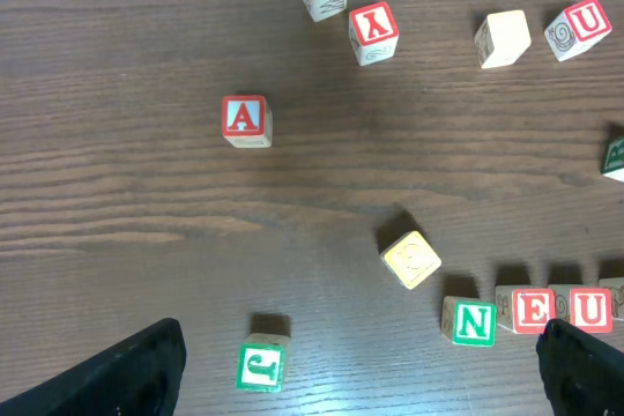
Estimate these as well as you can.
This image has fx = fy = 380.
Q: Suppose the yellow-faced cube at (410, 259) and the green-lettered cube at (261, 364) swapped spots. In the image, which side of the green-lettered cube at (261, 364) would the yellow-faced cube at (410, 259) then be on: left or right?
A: Left
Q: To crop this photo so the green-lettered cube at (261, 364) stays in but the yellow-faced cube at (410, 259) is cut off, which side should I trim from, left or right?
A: Right
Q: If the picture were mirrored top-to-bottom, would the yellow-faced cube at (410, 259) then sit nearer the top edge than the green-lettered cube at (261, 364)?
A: No
